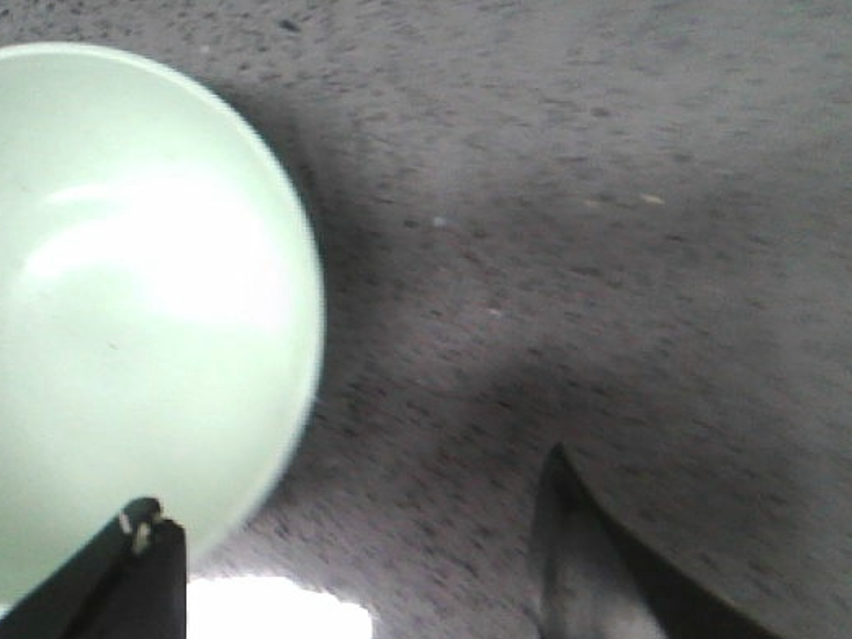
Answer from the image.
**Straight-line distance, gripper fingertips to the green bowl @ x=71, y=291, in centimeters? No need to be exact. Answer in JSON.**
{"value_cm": 16}

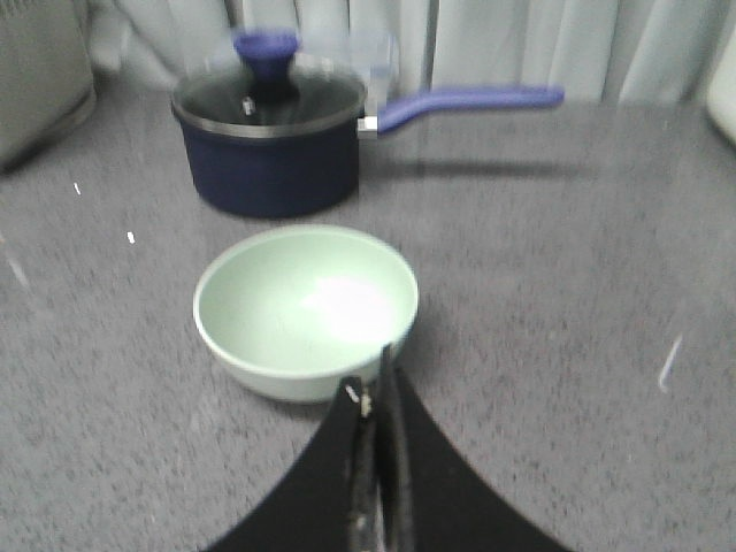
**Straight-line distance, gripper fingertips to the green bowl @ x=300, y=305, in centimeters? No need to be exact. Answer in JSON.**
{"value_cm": 29}

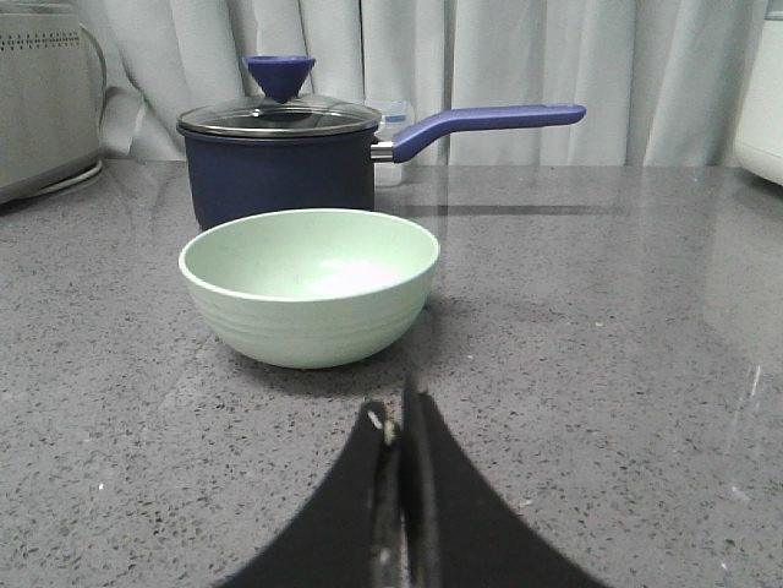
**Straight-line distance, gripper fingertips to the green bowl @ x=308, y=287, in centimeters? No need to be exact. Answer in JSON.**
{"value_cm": 27}

